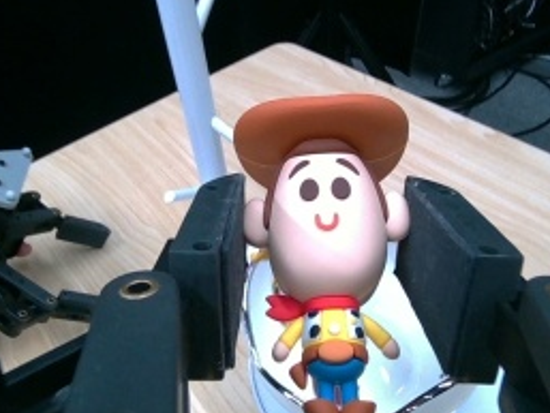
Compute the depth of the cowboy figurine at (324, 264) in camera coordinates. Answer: Approximately 8.7 cm.
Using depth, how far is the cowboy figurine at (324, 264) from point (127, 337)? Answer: Approximately 4.0 cm.
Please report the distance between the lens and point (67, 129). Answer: Approximately 97.5 cm.
